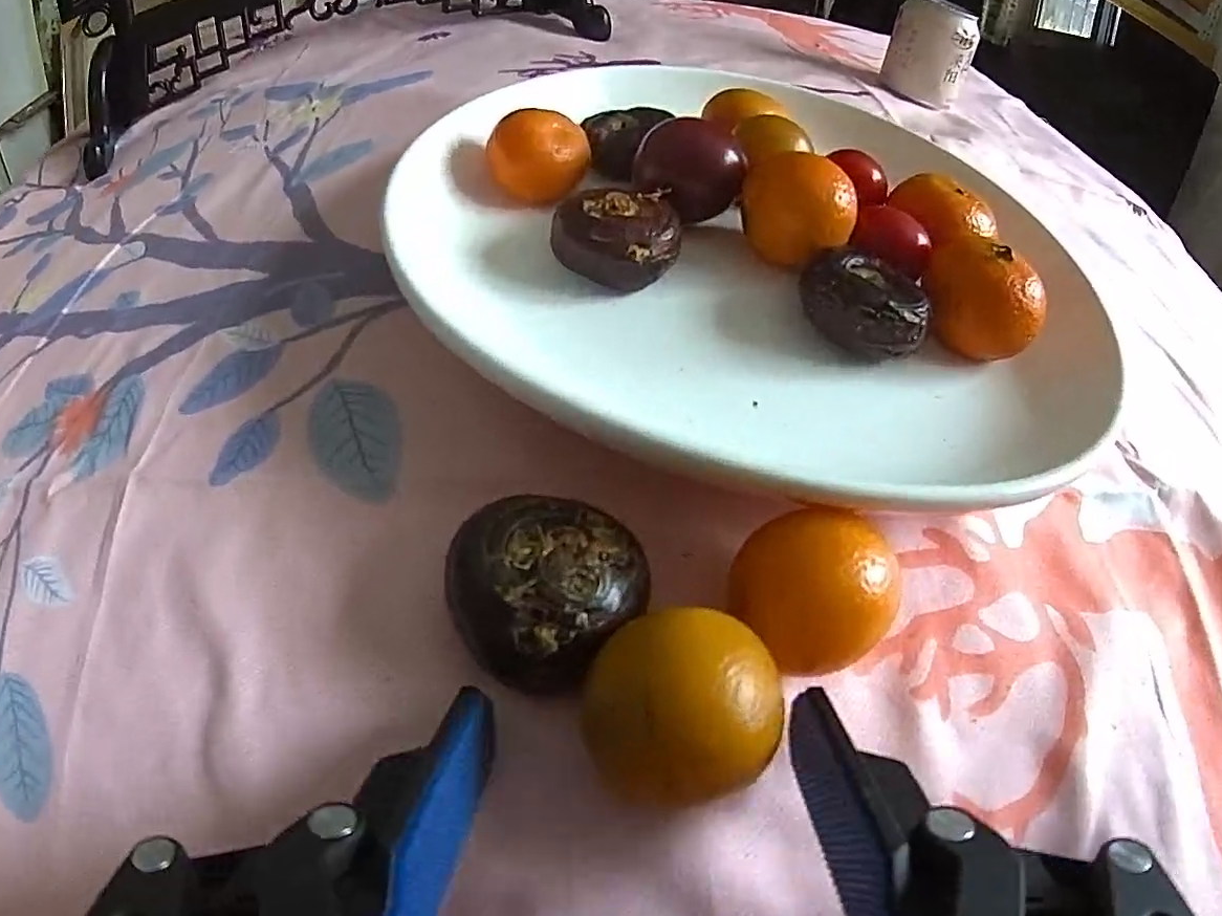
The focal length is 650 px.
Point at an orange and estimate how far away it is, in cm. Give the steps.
Pixel: (682, 702)
Endpoints: (582, 707), (783, 707)
Span in pixels = 783 - 582 = 201 px
Actual span: about 3.4 cm
Depth = focal length * actual span / span in pixels = 650 * 3.4 / 201 = 11.0 cm
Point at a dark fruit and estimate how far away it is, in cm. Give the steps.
Pixel: (543, 574)
Endpoints: (474, 654), (604, 513)
Span in pixels = sqrt((604 - 474)^2 + (654 - 513)^2) = 192 px
Actual span: about 3.8 cm
Depth = focal length * actual span / span in pixels = 650 * 3.8 / 192 = 12.9 cm
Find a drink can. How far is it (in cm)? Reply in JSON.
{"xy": [933, 45], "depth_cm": 33.4}
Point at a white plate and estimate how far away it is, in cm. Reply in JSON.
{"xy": [705, 371], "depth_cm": 17.3}
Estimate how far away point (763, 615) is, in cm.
12.1
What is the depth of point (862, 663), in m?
0.14
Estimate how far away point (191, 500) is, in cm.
14.2
